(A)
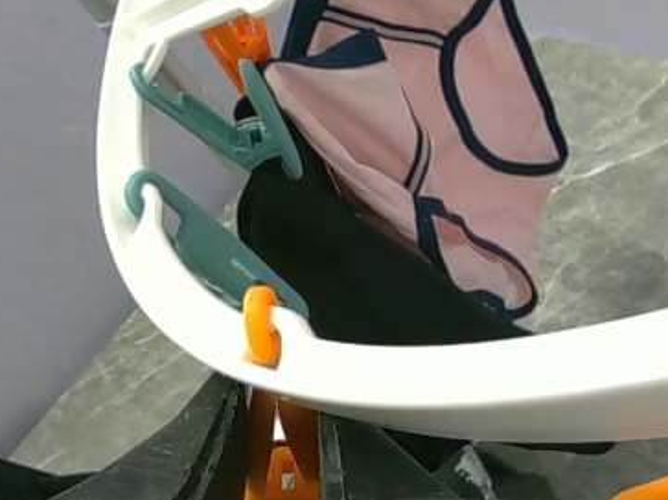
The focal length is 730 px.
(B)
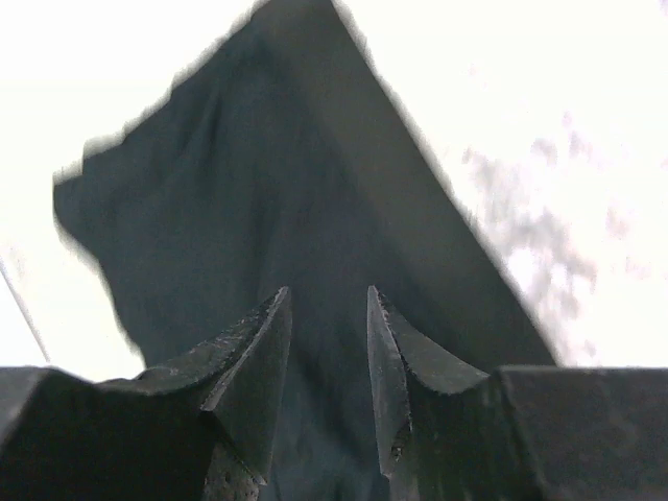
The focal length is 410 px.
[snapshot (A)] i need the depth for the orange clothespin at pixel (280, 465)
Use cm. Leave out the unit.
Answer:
13.9
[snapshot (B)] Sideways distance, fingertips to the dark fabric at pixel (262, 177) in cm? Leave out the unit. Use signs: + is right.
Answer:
-3.8
